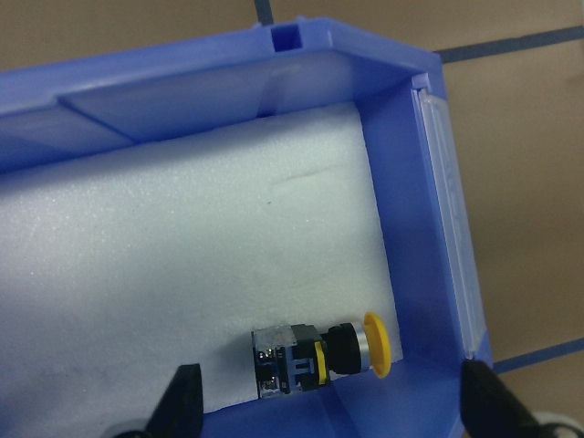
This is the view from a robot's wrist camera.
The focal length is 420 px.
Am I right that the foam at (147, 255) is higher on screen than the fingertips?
Yes.
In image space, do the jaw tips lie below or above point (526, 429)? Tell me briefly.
In the 2D image, the jaw tips are above point (526, 429).
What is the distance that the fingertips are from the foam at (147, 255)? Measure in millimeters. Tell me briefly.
My estimate: 139 millimetres.
